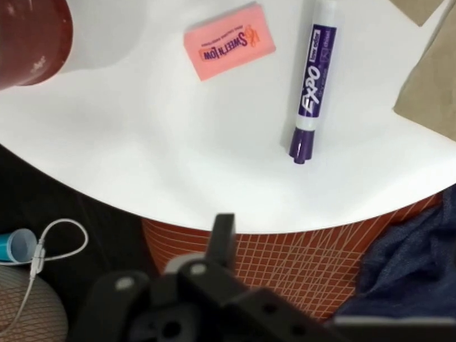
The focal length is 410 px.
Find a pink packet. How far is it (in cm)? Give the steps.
Location: (228, 42)
Endpoints: (190, 58), (267, 26)
Size in the image = √((267 - 190)² + (58 - 26)²) = 83 px
Physical size ≈ 6.1 cm
Distance from the camera = focal length · physical size / size in the image = 410 · 6.1 / 83 = 30.1 cm
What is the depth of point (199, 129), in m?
0.326
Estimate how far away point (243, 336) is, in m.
0.090
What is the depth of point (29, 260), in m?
1.207
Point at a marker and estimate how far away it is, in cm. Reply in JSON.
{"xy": [322, 35], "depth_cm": 28.8}
